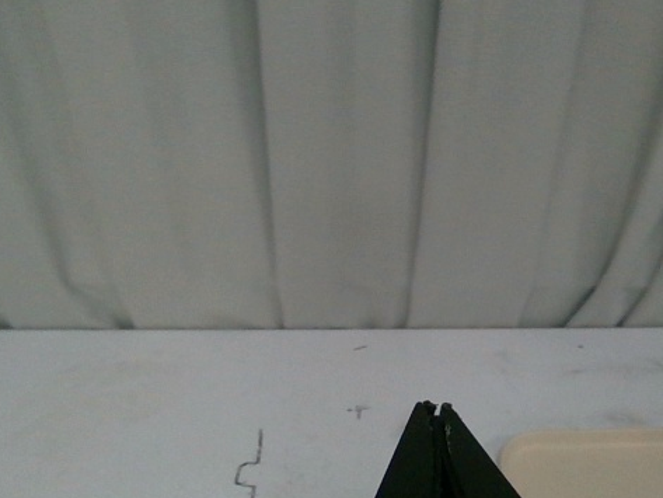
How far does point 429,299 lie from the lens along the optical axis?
19.85 inches

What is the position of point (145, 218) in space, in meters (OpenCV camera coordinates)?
(-0.148, -0.024, 0.460)

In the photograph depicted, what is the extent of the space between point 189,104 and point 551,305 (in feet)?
1.189

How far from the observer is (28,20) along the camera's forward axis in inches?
15.38

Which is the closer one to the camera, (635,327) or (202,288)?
(202,288)

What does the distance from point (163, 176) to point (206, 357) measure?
17.2 cm

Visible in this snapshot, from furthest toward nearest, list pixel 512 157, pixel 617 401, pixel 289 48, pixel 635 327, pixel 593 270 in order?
1. pixel 635 327
2. pixel 593 270
3. pixel 617 401
4. pixel 512 157
5. pixel 289 48

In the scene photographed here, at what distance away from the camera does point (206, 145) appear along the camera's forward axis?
0.425 meters

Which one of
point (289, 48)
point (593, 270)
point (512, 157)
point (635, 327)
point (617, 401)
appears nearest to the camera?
point (289, 48)

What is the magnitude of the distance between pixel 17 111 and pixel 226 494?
31.1 centimetres

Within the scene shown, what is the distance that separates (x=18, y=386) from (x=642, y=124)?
0.550 meters

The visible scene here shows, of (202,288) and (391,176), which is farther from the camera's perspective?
(202,288)

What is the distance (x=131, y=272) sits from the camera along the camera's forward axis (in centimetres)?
49.6

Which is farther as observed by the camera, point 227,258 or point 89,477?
point 227,258

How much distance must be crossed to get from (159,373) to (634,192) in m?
0.428

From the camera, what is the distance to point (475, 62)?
0.373 metres

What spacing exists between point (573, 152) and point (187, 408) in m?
0.367

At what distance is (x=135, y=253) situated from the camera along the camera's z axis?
1.582 ft

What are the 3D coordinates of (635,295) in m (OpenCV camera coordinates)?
(0.290, 0.044, 0.511)

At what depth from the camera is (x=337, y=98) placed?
0.394 m

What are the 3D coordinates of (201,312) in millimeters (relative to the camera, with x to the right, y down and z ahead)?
(-121, 59, 528)

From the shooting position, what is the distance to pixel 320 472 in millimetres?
396

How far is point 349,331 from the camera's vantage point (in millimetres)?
541
